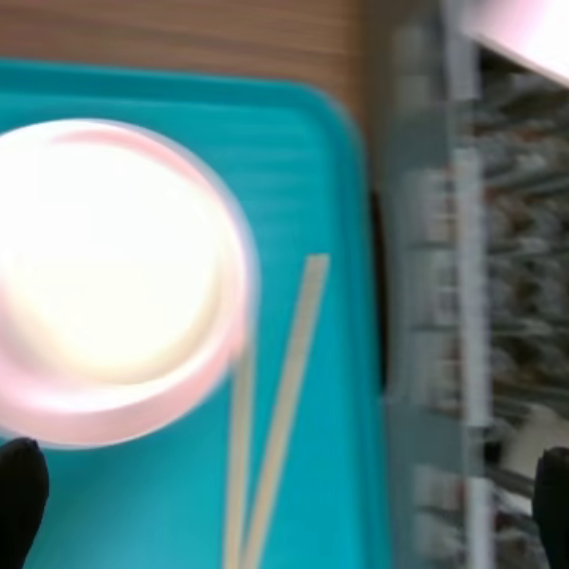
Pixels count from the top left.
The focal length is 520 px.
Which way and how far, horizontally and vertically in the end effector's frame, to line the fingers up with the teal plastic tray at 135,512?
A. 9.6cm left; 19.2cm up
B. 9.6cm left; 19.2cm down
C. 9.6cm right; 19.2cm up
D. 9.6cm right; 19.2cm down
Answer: B. 9.6cm left; 19.2cm down
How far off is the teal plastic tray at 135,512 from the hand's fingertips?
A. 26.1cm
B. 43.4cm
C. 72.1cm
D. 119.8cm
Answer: A. 26.1cm
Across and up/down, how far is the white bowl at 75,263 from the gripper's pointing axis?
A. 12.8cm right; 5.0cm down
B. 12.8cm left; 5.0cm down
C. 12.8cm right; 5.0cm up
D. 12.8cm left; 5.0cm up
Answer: B. 12.8cm left; 5.0cm down
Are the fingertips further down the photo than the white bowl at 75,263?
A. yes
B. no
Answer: A. yes
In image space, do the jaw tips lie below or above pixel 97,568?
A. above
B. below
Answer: A. above
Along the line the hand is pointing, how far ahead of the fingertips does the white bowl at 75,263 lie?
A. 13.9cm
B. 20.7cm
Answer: B. 20.7cm
